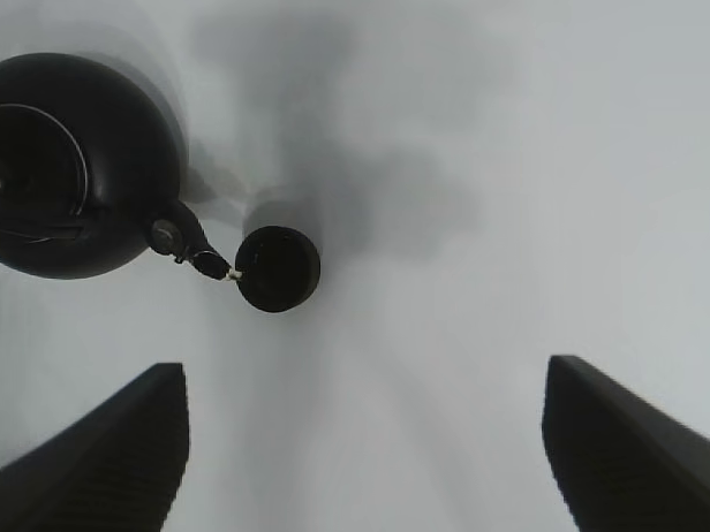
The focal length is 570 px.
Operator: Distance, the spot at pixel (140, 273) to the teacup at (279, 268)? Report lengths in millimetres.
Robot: About 118 mm, straight-line.
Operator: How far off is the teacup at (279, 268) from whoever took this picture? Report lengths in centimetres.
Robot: The camera is 31.6 cm from the teacup at (279, 268).
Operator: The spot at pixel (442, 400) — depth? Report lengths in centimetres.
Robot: 33.1 cm, roughly.
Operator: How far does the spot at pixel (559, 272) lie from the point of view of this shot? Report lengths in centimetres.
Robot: It's about 31.0 cm away.
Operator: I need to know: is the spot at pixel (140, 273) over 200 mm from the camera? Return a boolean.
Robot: True
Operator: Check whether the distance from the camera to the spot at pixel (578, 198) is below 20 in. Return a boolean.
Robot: True
